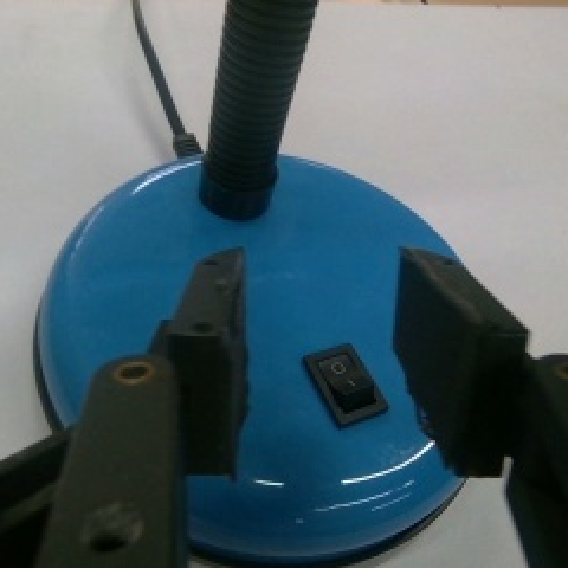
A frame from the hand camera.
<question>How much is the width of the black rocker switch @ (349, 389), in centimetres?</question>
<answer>1.3 centimetres</answer>
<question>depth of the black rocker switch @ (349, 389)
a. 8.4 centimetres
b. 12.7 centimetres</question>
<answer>b. 12.7 centimetres</answer>
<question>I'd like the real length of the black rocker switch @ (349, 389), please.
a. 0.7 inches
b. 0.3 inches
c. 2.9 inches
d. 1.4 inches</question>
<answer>a. 0.7 inches</answer>
